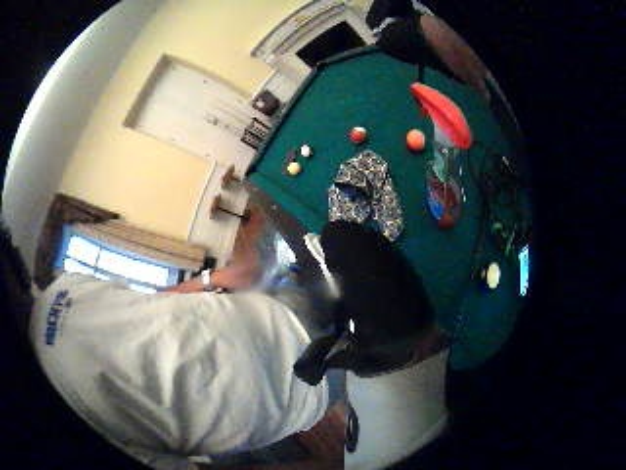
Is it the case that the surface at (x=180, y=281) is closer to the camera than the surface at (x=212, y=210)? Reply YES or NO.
YES
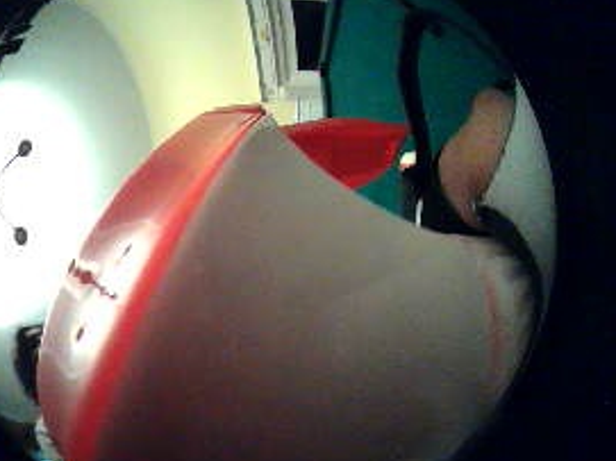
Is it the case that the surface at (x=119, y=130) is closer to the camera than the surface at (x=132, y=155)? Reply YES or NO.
YES
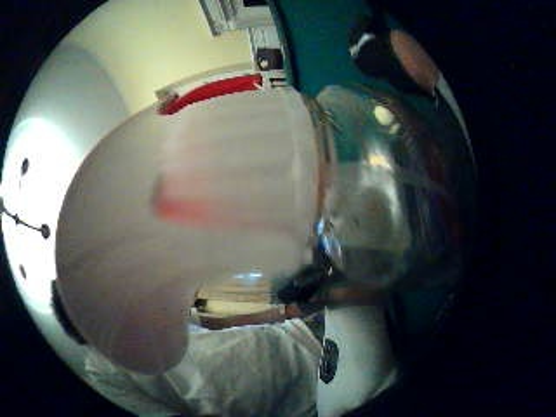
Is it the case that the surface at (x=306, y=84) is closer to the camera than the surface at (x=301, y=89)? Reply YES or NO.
YES
